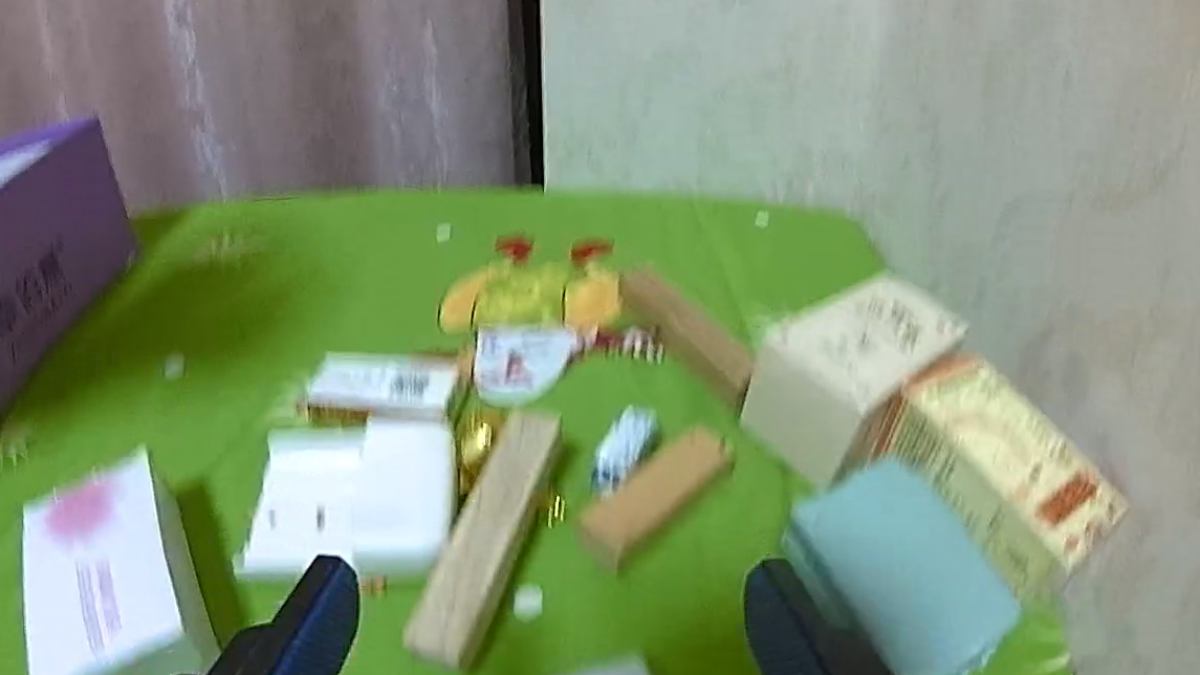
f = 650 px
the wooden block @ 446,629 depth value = 20.0 centimetres.
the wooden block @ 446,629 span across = 2.4 centimetres.
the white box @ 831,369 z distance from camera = 22.5 centimetres.
